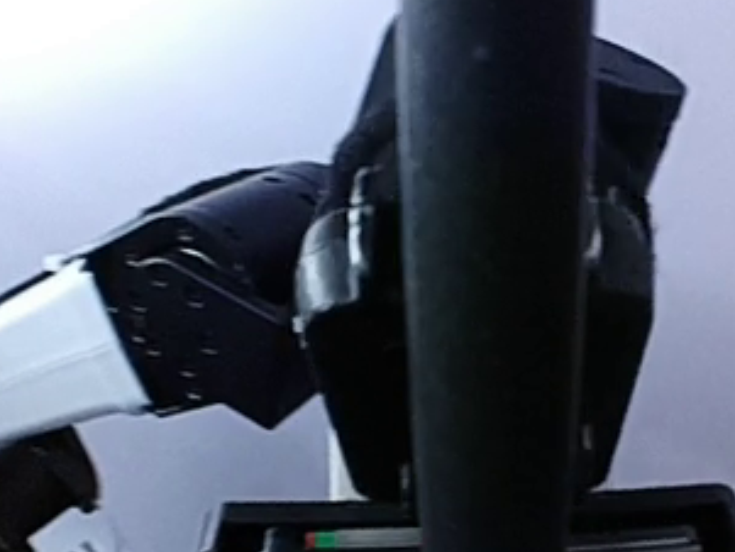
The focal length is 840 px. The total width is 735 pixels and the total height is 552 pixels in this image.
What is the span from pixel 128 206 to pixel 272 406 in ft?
1.19

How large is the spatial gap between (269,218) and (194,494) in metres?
0.41

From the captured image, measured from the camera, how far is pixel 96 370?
27.9 centimetres

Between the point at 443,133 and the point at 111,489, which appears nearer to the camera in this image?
the point at 443,133

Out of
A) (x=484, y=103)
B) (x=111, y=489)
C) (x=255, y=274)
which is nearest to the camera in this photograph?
(x=484, y=103)

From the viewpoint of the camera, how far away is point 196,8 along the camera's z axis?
0.53m

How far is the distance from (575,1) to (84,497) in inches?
16.41

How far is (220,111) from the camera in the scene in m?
0.54

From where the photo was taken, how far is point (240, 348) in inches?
8.90

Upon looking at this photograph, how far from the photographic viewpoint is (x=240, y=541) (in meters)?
0.14

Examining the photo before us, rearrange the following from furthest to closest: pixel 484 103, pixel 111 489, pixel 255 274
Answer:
pixel 111 489 → pixel 255 274 → pixel 484 103

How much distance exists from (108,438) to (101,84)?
9.87 inches

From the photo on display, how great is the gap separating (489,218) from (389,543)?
0.11m

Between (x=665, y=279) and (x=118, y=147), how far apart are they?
376 mm

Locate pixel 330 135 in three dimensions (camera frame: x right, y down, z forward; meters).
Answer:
(-0.024, -0.089, 0.530)

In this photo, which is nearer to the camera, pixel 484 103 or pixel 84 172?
pixel 484 103

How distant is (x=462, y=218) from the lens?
0.148 ft

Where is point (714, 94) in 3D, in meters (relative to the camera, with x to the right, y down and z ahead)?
(0.222, -0.121, 0.503)

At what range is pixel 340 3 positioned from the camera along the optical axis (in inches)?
20.54

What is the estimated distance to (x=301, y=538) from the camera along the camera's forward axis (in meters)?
0.14

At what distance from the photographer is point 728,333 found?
1.703 ft

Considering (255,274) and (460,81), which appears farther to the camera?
(255,274)

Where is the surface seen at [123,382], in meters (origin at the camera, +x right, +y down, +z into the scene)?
(-0.082, 0.034, 0.271)
